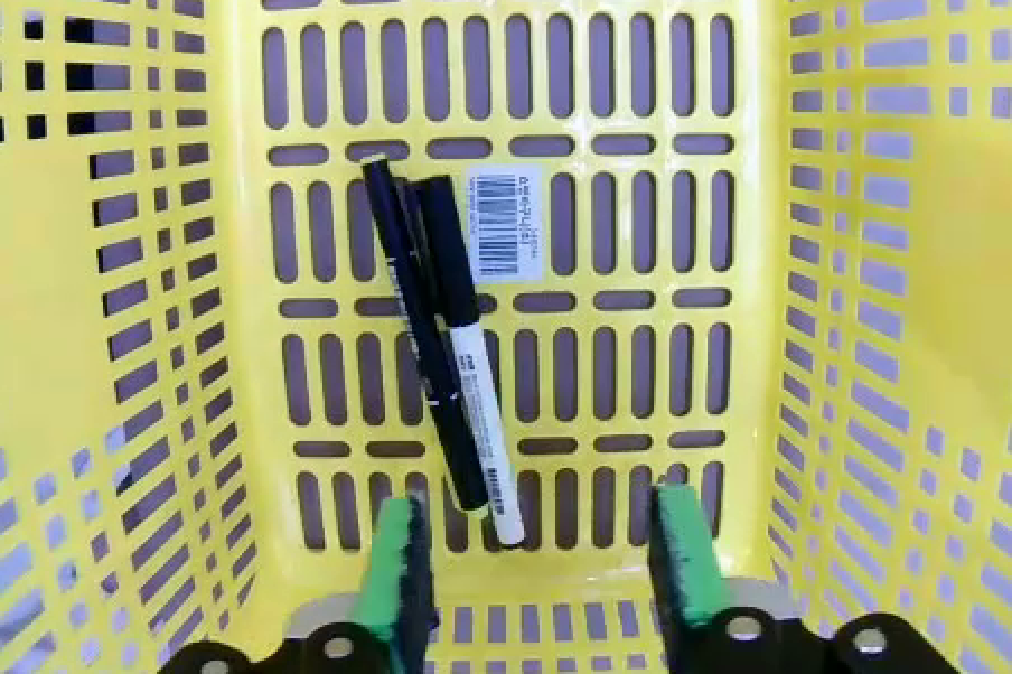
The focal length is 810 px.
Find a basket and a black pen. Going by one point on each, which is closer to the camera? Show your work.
Basket: pixel (840, 36), depth: about 21.5 cm
Black pen: pixel (388, 204), depth: about 25.6 cm
Compare the depths: 21.5 < 25.6
Closer to the camera: basket
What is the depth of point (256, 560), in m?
0.282
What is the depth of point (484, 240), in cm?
27.2
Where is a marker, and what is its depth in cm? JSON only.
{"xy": [453, 278], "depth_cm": 26.4}
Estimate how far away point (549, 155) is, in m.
0.269
